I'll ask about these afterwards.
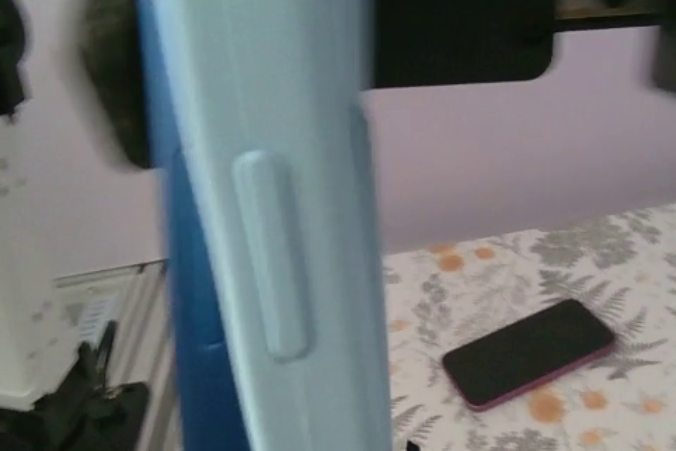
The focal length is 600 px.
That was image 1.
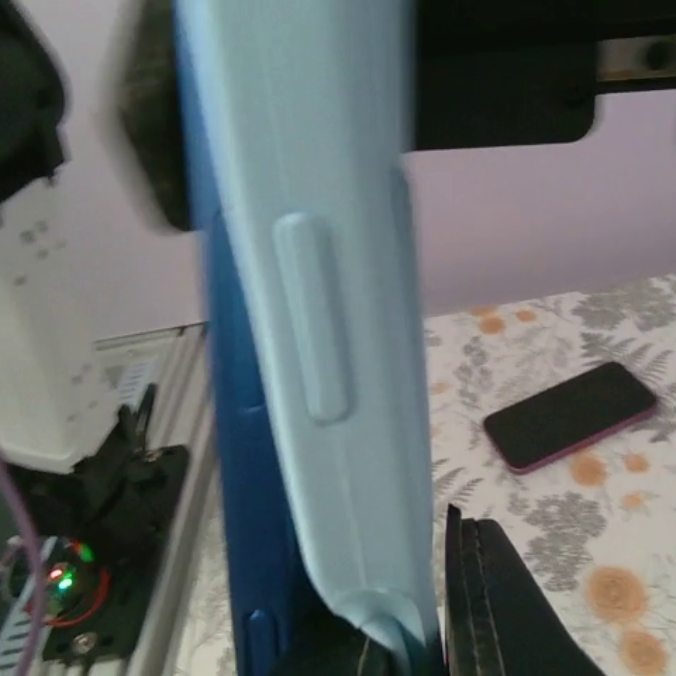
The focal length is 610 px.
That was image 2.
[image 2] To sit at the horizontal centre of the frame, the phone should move left.
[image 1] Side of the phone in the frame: right.
